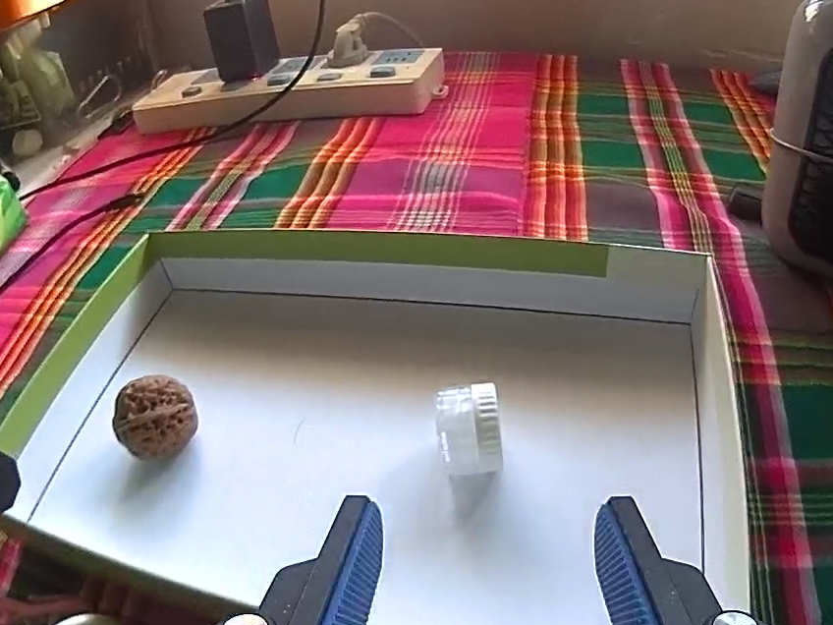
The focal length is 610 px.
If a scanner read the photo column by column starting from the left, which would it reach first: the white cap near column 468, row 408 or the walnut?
the walnut
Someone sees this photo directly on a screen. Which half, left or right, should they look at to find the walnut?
left
